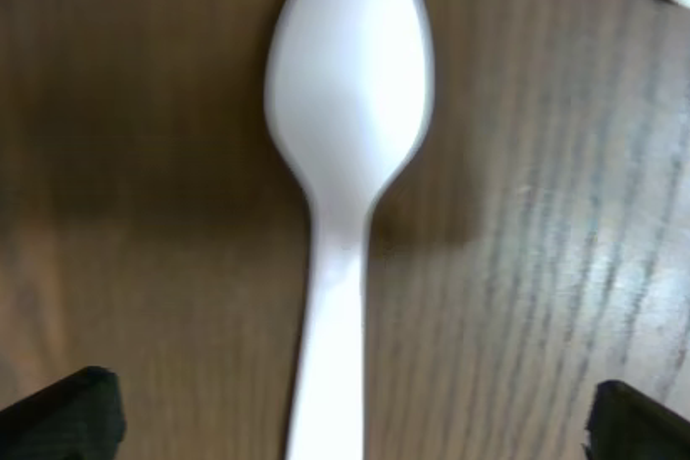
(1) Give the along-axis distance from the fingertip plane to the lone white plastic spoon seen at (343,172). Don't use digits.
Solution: Five centimetres.
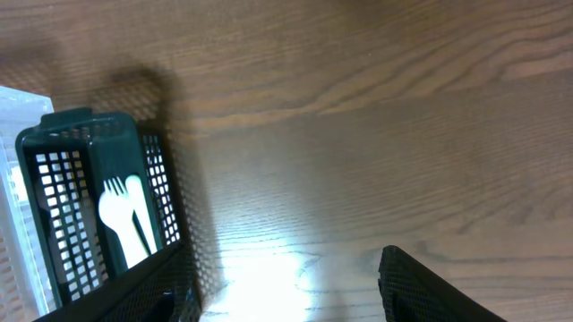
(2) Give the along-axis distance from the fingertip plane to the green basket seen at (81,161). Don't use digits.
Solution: Twenty-five centimetres.
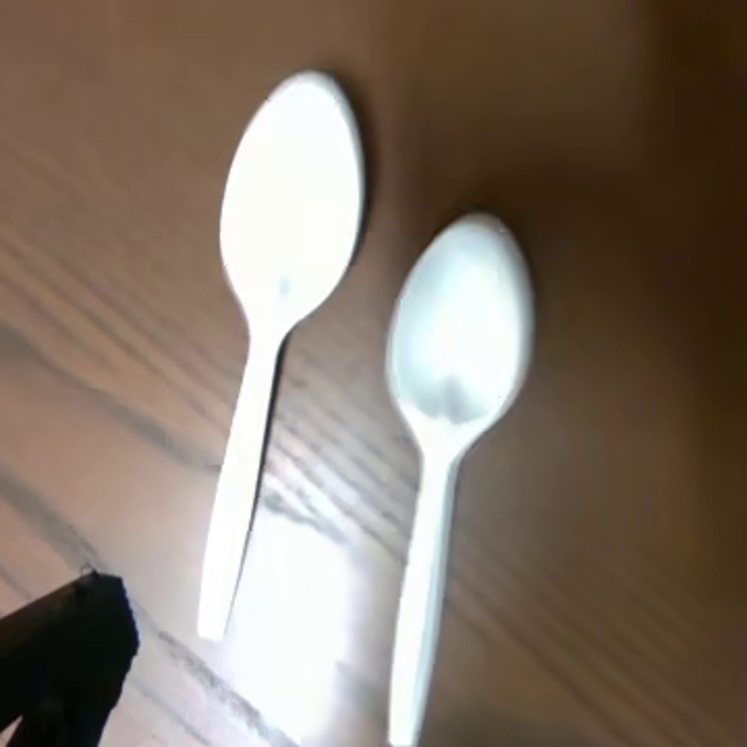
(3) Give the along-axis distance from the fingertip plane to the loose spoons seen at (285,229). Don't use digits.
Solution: Twelve centimetres.
